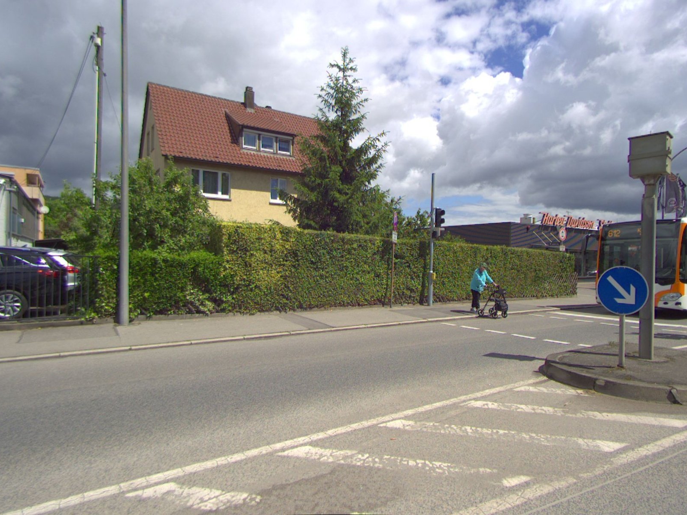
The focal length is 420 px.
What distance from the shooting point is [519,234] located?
3128 cm

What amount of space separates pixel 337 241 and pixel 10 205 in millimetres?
24685

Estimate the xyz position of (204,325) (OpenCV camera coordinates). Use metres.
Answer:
(-2.90, 1.36, 8.77)

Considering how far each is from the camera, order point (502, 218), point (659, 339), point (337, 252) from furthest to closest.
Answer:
point (502, 218) > point (337, 252) > point (659, 339)

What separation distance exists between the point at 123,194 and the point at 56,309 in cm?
317

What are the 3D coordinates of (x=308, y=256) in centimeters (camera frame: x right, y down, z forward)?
(-94, -3, 1152)

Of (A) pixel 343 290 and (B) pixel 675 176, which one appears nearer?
(A) pixel 343 290

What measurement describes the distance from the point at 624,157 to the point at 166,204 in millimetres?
8910

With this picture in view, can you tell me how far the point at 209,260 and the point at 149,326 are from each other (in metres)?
2.18

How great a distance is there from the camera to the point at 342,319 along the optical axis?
33.2ft

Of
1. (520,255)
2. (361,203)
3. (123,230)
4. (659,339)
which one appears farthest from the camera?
(520,255)

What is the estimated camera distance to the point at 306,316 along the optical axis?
1026cm

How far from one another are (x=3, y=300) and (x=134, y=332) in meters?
3.19

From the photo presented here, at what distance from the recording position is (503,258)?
1664 cm

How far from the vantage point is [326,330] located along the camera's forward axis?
8.90 m

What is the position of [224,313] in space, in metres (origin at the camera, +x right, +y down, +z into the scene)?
(-2.88, 1.32, 10.22)

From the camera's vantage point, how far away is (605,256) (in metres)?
15.0

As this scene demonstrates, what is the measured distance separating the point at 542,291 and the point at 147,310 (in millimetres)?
15882

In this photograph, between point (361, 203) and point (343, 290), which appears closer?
point (343, 290)

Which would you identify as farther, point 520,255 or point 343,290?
point 520,255

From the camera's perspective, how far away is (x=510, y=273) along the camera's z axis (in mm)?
17065

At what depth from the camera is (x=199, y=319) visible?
9.46m

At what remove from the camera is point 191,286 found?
32.4 feet
